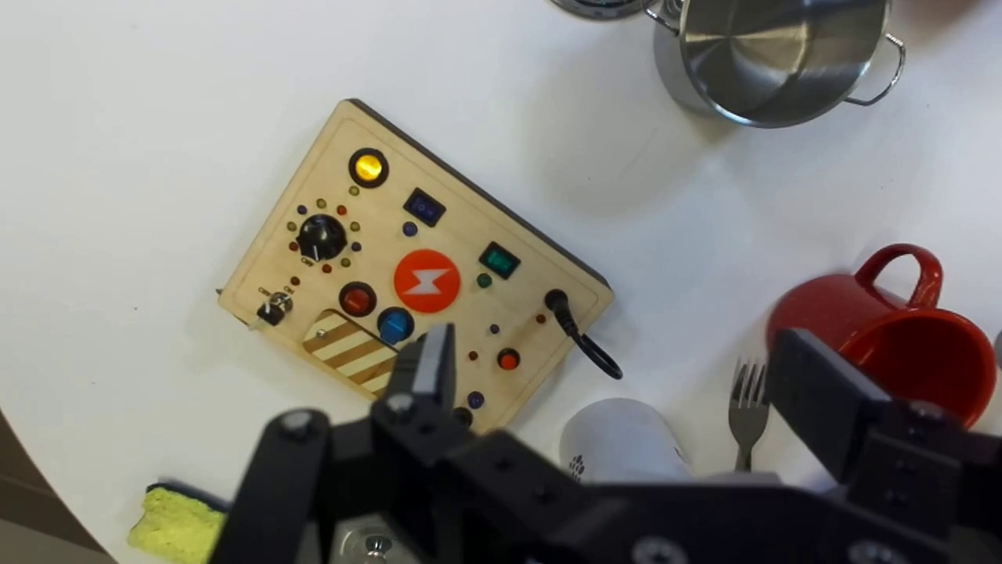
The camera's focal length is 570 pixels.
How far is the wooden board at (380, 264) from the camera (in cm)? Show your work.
Actual size ≈ 19.1 cm
Opposite edges: (279, 198), (549, 374)
Size in pixels = √((549 − 279)² + (374 − 198)²) = 322 px
Depth = focal length × actual size ÷ size in pixels = 570 × 19.1 ÷ 322 = 33.8 cm
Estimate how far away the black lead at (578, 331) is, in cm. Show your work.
Actual size ≈ 6.2 cm
Opposite edges: (548, 291), (614, 378)
Size in pixels = √((614 − 548)² + (378 − 291)²) = 109 px
Depth = focal length × actual size ÷ size in pixels = 570 × 6.2 ÷ 109 = 32.4 cm
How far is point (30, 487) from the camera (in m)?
1.204
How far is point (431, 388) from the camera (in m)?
0.124
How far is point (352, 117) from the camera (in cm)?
31.5
